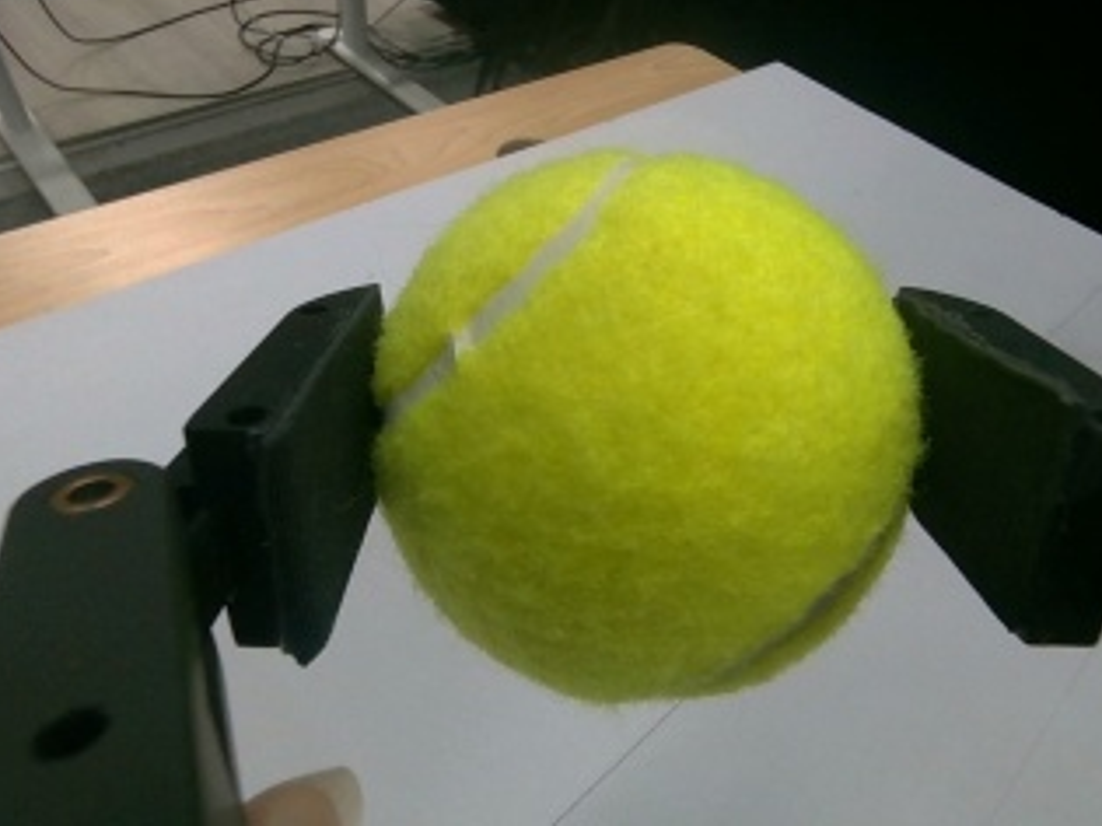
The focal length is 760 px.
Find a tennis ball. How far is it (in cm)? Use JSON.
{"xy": [641, 421], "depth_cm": 7.8}
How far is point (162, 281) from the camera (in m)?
0.358
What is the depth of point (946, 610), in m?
0.294
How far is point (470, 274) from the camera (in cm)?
8.8
